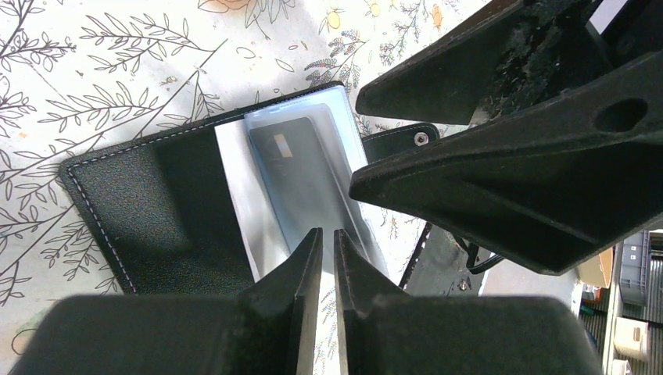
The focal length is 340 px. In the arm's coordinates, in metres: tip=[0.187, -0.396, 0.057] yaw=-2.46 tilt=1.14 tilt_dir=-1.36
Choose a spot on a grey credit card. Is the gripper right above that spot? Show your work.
Grey credit card: pixel (295, 169)
Where the gripper would land: (269, 229)
Error right in the picture ≈ -0.004 m
Error up in the picture ≈ 0.029 m
Picture right, in the arm's axes = (cos(yaw), sin(yaw)) = (cos(-2.46), sin(-2.46)) = (-0.777, -0.630)
Picture up, in the arm's axes = (-sin(yaw), cos(yaw)) = (0.630, -0.777)
Move = error right * picture right + error up * picture up = -0.004 * (-0.777, -0.630) + 0.029 * (0.630, -0.777) = (0.021, -0.020) m
Goal = tip + move = (0.187, -0.396) + (0.021, -0.020) = (0.208, -0.416) m
Distance to move = sqrt(0.021^2 + (-0.020)^2) = 0.029 m
Lined up (within 0.02 m)? 0.029 >= 0.02, so no
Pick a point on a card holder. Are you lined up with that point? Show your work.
Card holder: pixel (145, 185)
Where the gripper would land: (269, 229)
Error right in the picture ≈ -0.062 m
Error up in the picture ≈ 0.021 m
Picture right, in the arm's axes = (cos(yaw), sin(yaw)) = (cos(-2.46), sin(-2.46)) = (-0.777, -0.630)
Picture up, in the arm's axes = (-sin(yaw), cos(yaw)) = (0.630, -0.777)
Move = error right * picture right + error up * picture up = -0.062 * (-0.777, -0.630) + 0.021 * (0.630, -0.777) = (0.061, 0.023) m
Goal = tip + move = (0.187, -0.396) + (0.061, 0.023) = (0.248, -0.373) m
Distance to move = sqrt(0.061^2 + 0.023^2) = 0.065 m
Lined up (within 0.02 m)? 0.065 >= 0.02, so no
